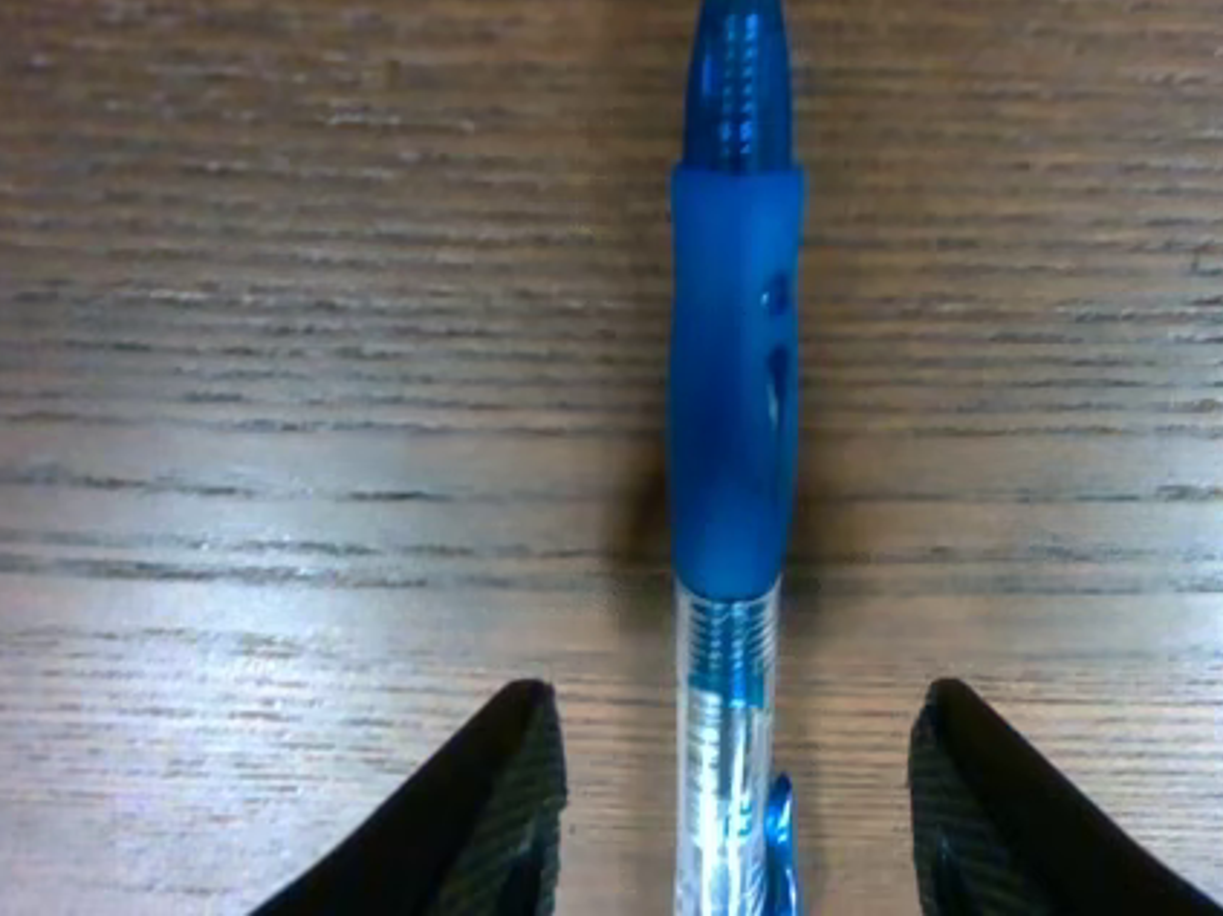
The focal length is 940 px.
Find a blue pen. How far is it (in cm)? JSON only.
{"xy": [735, 371], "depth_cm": 8.1}
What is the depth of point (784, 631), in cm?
10.6
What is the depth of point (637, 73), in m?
0.081
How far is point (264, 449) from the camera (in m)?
0.097
